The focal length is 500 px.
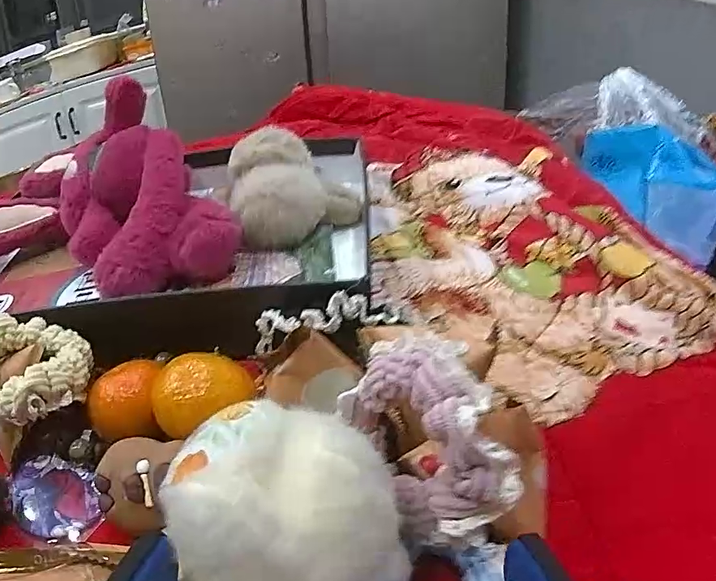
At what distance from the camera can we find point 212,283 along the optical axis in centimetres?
26.5

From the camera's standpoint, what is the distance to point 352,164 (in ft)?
1.213

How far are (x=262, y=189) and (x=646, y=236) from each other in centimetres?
23.5

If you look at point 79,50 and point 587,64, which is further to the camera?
point 79,50

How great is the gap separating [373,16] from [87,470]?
1.213 m

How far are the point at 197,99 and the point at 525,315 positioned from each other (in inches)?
46.57

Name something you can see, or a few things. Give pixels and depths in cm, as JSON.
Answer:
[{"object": "beige plush", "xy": [280, 188], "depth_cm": 27.6}, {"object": "white plush toy", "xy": [285, 544], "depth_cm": 9.2}]

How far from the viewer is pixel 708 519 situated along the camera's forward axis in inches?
5.44

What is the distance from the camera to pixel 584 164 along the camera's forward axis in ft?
1.270

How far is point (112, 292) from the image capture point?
0.241m

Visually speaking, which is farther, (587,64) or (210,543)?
(587,64)

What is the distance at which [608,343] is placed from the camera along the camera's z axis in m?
0.221

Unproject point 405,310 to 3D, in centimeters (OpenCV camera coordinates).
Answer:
(2.0, 0.8, 21.0)

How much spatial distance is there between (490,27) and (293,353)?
1259 mm

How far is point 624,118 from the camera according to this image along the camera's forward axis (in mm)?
450

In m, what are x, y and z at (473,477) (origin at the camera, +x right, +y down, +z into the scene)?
(0.028, 0.043, 0.109)

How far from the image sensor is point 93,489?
16.1 cm

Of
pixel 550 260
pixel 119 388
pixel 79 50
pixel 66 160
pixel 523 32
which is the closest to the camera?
pixel 119 388
